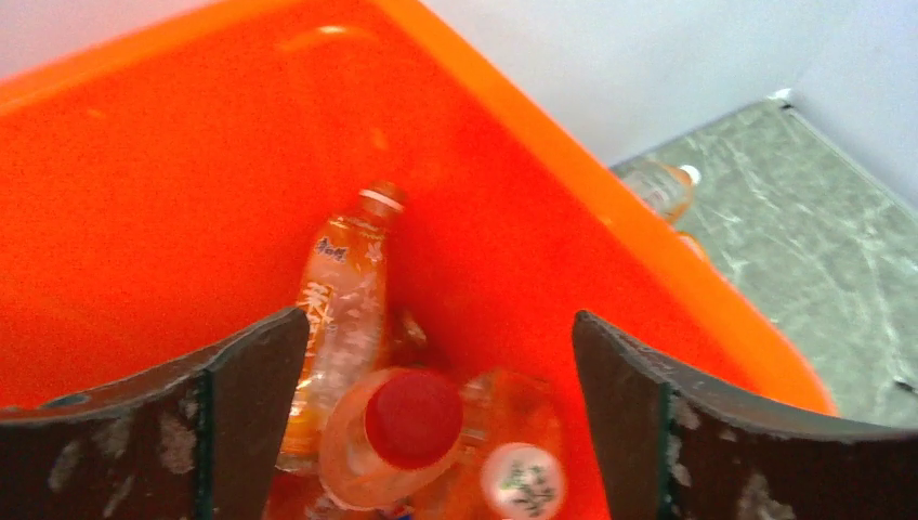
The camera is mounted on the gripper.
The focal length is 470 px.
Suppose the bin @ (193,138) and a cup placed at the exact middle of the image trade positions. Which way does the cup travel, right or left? left
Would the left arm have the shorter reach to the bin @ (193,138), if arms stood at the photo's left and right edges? yes
